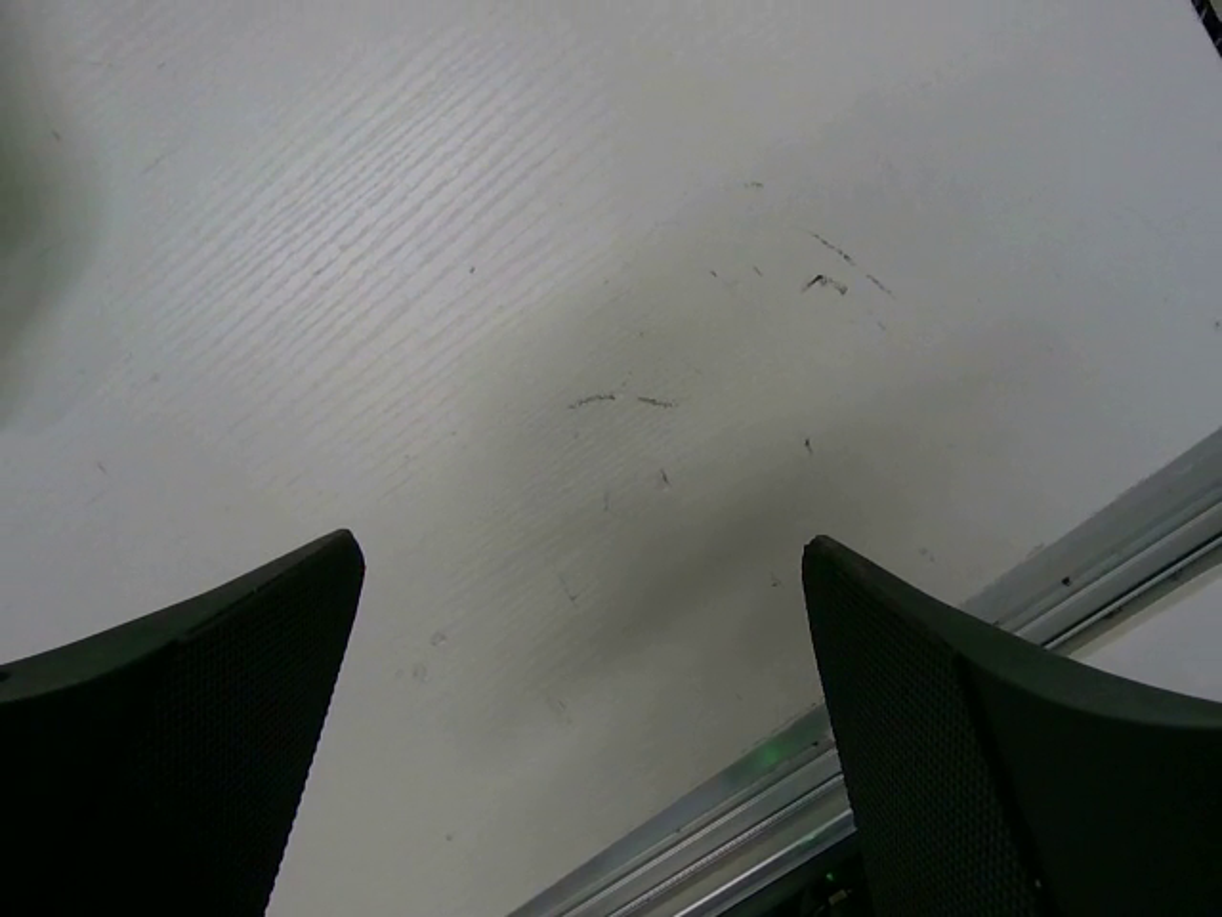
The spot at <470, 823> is 0.000 meters above the table.
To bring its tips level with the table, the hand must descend 0.109 meters.
